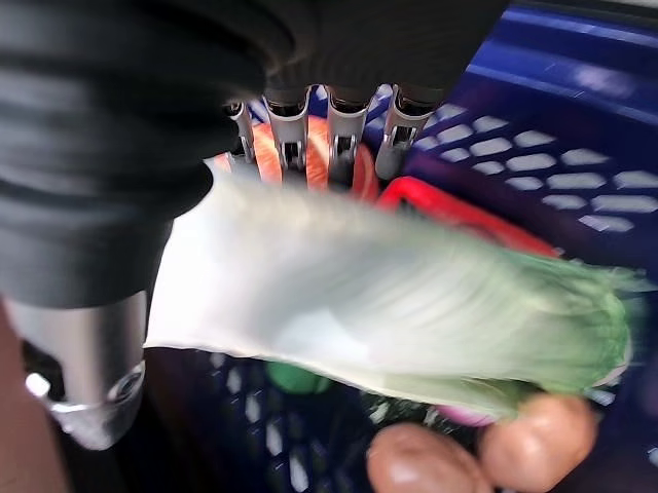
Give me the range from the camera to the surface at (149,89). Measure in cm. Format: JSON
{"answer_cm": 4.3}
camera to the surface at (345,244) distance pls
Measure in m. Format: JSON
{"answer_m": 0.129}
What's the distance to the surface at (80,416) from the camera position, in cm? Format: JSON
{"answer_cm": 6.7}
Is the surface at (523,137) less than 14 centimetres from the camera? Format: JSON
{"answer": false}
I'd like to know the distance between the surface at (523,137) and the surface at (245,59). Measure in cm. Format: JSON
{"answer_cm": 26.5}
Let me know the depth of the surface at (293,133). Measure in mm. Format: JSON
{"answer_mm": 134}
